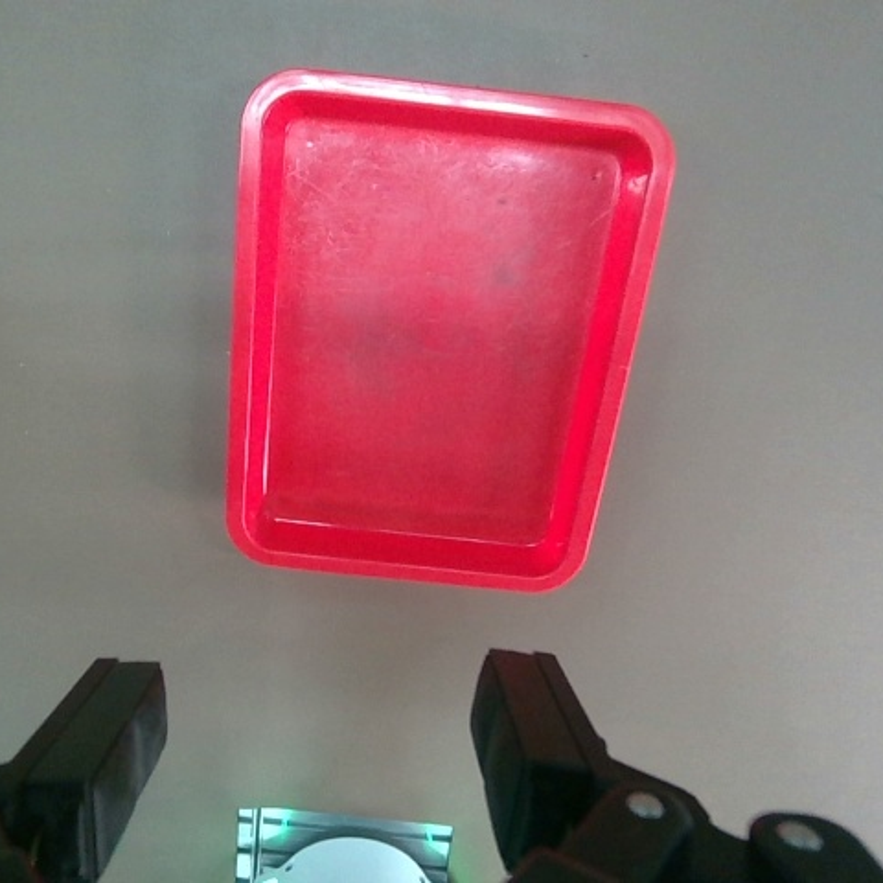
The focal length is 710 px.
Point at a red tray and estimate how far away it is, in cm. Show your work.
Location: (447, 330)
Endpoints: (409, 578), (464, 89)
Apparent size = √((464 - 409)² + (578 - 89)²) = 492 px
Physical size ≈ 33.1 cm
Depth = focal length · physical size / apparent size = 710 · 33.1 / 492 = 47.8 cm
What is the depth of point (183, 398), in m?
0.519
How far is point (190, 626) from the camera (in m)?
0.584
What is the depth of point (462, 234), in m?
0.474
